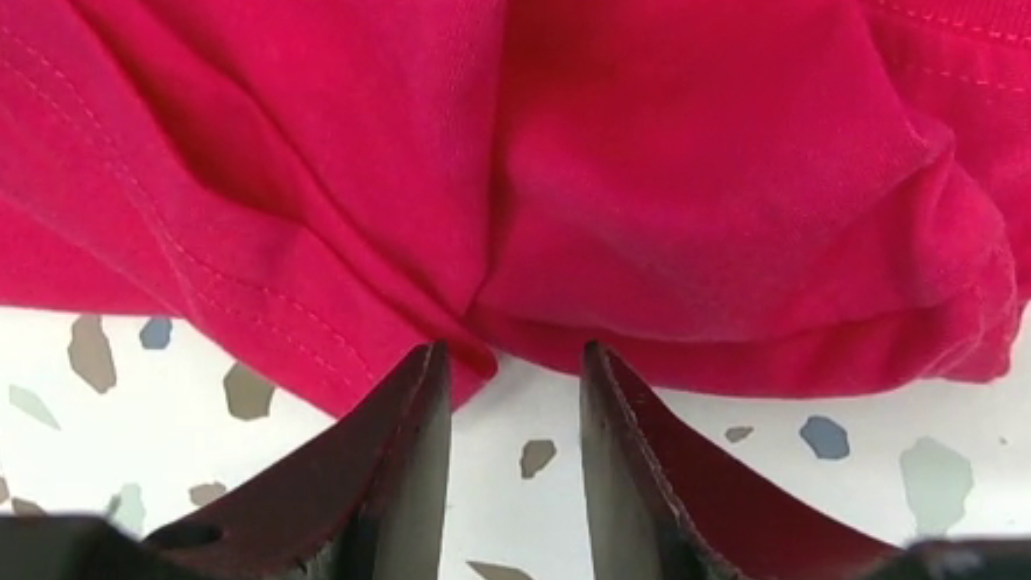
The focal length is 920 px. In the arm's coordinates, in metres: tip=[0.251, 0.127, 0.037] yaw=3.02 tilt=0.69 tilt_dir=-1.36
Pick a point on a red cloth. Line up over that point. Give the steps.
Red cloth: at (713, 29)
Spot straight below the gripper: (533, 344)
Gap right in the image ≈ 0.029 m
Gap up in the image ≈ 0.054 m
Image right, in the arm's axes = (cos(yaw), sin(yaw)) = (cos(3.02), sin(3.02)) = (-0.993, 0.121)
Image up, in the arm's axes = (-sin(yaw), cos(yaw)) = (-0.121, -0.993)
Move = gap right × image right + gap up × image up = 0.029 × (-0.993, 0.121) + 0.054 × (-0.121, -0.993) = (-0.035, -0.050) m
Target = tip + move = (0.251, 0.127) + (-0.035, -0.050) = (0.216, 0.077) m
Distance to move = √((-0.035)² + (-0.050)²) = 0.061 m
Lined up before moving (within 0.02 m)? 0.061 ≥ 0.02, so no
